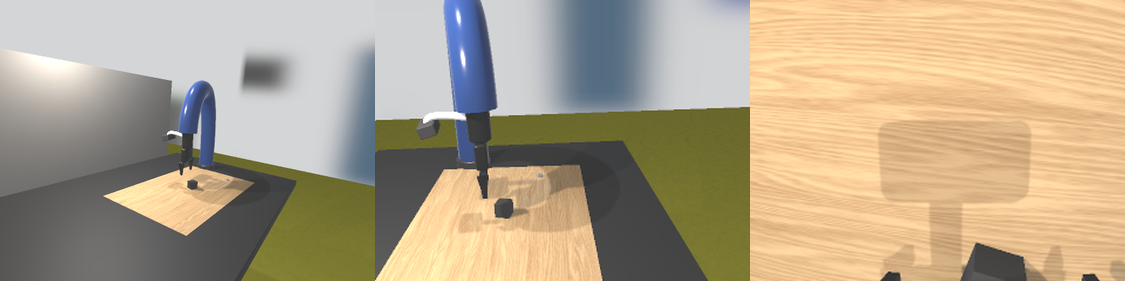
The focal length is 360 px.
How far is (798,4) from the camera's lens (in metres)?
0.185

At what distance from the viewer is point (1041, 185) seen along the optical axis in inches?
7.44

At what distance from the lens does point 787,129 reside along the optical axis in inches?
8.00

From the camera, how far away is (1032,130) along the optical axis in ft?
0.598

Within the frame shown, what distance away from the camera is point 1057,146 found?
18.2cm
